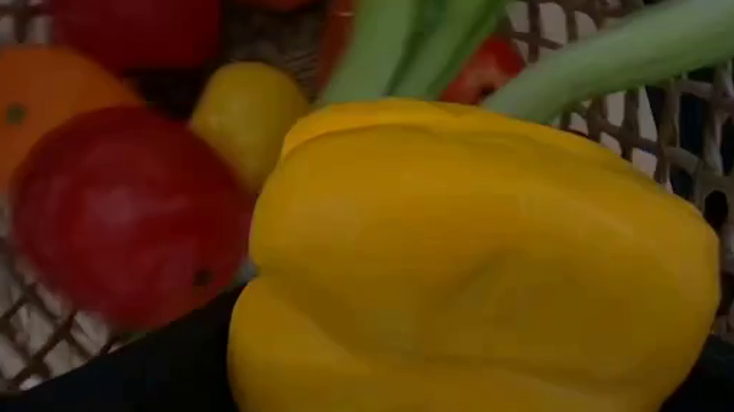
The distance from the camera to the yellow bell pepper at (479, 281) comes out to six centimetres.
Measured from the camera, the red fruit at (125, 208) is fifteen centimetres away.
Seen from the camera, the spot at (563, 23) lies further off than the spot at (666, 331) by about nineteen centimetres.
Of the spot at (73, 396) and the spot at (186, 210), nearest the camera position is the spot at (73, 396).
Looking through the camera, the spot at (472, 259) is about six centimetres away.
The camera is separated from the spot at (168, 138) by sixteen centimetres.
